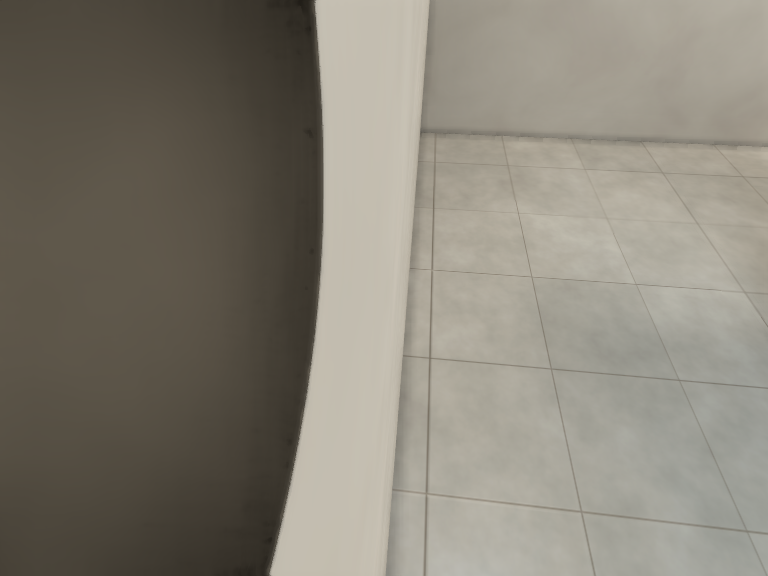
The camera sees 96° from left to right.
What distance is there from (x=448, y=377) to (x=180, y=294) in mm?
943

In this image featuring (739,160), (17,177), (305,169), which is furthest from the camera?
(739,160)

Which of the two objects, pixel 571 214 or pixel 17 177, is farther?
pixel 571 214

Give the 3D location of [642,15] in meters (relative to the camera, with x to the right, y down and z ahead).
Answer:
(1.036, -1.092, 1.384)

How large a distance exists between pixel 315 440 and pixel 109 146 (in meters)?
0.099

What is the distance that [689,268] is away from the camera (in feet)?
4.044

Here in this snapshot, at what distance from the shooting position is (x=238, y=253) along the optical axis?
0.150 meters

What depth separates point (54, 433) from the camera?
7.6cm

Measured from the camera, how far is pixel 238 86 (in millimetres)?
140

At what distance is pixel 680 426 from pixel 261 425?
1132 mm

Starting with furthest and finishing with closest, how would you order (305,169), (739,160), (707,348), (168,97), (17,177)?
(739,160) > (707,348) > (305,169) > (168,97) > (17,177)

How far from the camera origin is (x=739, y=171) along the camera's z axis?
1597 mm

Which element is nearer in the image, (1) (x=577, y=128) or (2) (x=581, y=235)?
(2) (x=581, y=235)

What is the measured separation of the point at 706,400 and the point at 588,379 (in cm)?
30.3

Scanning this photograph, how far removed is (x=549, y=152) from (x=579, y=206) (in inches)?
16.60

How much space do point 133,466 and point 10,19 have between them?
10.6cm

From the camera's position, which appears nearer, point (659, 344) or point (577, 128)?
point (659, 344)

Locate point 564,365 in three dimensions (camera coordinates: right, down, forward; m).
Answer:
(0.526, 0.226, 1.006)

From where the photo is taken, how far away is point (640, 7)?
136.6 centimetres

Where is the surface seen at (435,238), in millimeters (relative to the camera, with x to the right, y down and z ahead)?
(200, -193, 1343)

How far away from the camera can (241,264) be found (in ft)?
0.504

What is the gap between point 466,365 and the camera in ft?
3.312

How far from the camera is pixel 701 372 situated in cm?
98.8
